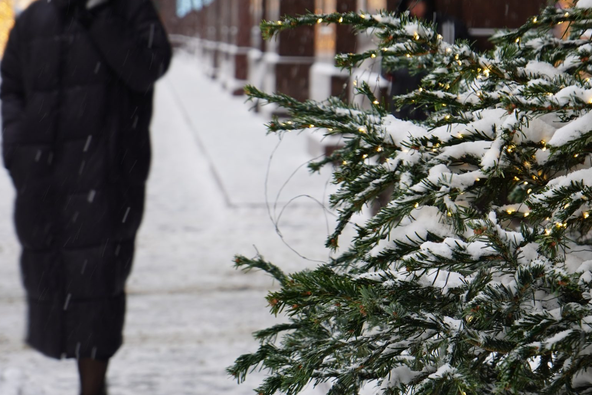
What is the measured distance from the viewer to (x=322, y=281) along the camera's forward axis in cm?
173

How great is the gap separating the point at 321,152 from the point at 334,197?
30.3ft

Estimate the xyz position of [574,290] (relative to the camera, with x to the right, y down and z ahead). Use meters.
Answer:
(0.47, 0.16, 1.63)

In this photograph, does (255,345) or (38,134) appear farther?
(255,345)

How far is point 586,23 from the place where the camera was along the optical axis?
74.9 inches

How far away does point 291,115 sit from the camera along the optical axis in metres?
2.03

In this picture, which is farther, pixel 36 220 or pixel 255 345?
pixel 255 345

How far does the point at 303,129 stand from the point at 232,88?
1985 cm

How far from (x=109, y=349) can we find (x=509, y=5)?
5098mm

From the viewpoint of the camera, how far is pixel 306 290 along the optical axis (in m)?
1.74

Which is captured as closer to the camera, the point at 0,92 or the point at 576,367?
the point at 576,367

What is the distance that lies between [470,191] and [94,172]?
2.09m

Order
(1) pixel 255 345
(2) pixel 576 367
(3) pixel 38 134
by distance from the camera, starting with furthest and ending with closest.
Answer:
(1) pixel 255 345, (3) pixel 38 134, (2) pixel 576 367

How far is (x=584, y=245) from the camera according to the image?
1.84 meters

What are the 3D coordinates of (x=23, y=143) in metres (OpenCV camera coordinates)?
(-1.01, -0.20, 3.68)

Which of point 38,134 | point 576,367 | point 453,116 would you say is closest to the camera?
point 576,367

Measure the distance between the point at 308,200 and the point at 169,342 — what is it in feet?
12.2

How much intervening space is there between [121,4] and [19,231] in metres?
0.95

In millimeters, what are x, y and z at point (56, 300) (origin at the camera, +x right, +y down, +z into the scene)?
(-888, 382, 3698)

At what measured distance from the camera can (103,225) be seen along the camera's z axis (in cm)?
366

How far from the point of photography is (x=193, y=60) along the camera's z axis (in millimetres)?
46828

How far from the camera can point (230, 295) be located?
6.27 meters

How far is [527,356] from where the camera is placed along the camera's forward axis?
1562 millimetres
